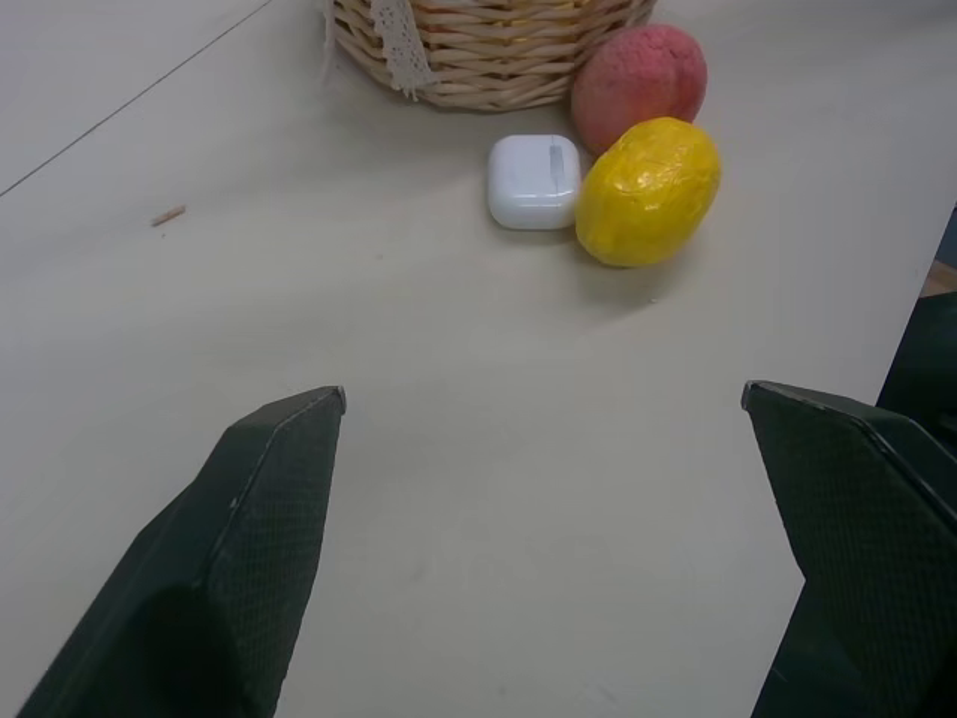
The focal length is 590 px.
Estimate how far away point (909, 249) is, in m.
0.272
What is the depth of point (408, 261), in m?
0.274
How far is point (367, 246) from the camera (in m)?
0.280
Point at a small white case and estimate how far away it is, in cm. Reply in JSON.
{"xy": [533, 168], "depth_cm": 27.9}
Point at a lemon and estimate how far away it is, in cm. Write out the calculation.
Location: (649, 190)
Endpoints: (602, 260), (692, 126)
Size in the image = √((692 - 602)² + (260 - 126)²) = 161 px
Actual size ≈ 6.7 cm
Distance from the camera = focal length × actual size / size in the image = 590 × 6.7 / 161 = 24.6 cm
